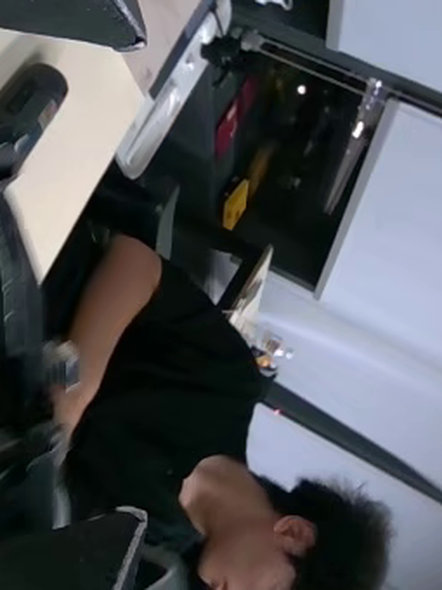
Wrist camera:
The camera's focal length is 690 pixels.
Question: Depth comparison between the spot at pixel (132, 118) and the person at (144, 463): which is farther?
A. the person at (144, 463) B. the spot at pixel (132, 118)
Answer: A. the person at (144, 463)

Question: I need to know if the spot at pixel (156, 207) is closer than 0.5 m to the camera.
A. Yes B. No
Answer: B. No

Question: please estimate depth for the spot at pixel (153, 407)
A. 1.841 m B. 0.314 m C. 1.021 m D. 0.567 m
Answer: C. 1.021 m

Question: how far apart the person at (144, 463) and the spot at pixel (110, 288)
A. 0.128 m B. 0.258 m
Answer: B. 0.258 m

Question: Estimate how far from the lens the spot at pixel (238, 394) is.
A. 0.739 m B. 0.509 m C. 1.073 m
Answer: C. 1.073 m

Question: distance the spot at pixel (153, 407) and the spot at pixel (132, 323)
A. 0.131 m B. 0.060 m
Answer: A. 0.131 m

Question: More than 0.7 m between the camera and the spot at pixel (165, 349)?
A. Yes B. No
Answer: A. Yes

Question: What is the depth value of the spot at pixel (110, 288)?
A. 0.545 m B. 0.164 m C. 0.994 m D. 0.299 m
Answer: C. 0.994 m

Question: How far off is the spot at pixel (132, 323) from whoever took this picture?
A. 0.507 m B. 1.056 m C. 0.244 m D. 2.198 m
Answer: B. 1.056 m

